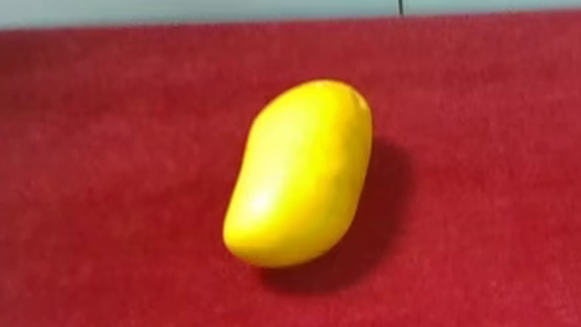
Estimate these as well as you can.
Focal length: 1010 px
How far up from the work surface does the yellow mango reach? 57 mm
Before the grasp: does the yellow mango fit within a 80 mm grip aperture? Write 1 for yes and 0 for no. 1
